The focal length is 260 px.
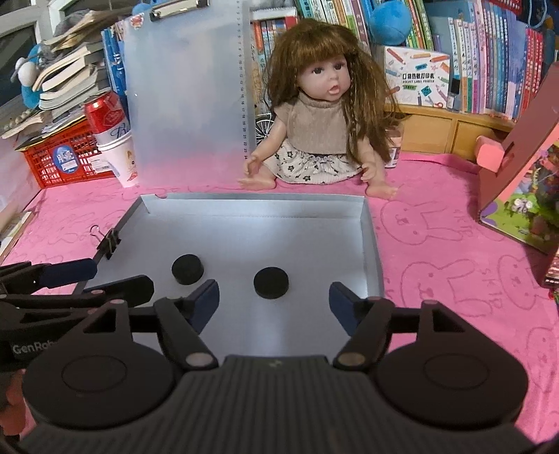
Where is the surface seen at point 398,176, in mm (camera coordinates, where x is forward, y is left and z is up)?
(360, -184, 70)

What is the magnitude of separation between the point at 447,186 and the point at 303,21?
12.31 inches

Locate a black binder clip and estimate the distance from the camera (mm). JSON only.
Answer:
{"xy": [109, 243], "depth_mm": 266}

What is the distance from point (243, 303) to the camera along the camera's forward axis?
0.23 metres

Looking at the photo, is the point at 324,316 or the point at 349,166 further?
the point at 349,166

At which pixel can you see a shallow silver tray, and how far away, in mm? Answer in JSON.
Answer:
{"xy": [370, 238], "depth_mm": 246}

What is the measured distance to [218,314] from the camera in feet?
0.74

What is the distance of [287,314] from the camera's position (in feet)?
0.72

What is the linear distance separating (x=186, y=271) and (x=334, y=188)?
0.728ft

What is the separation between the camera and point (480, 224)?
270mm

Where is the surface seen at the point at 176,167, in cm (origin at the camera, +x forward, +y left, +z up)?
(39.3, 16.2, 8.9)

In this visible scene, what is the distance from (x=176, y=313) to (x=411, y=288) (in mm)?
223

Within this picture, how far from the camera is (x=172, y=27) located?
0.29 metres

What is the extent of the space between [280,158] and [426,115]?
258 mm

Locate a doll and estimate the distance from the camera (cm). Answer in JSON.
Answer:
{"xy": [321, 115], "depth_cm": 31.8}

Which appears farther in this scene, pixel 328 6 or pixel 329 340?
pixel 328 6

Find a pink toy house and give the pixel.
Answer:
(524, 175)

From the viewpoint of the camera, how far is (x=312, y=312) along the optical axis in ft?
0.72

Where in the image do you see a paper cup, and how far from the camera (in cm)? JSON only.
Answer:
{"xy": [121, 159], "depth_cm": 38.3}

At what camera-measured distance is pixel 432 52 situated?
28.8 cm

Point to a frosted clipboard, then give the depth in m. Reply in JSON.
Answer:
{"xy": [189, 91], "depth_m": 0.342}

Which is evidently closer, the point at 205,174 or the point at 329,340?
the point at 329,340

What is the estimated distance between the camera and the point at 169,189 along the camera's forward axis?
0.40m
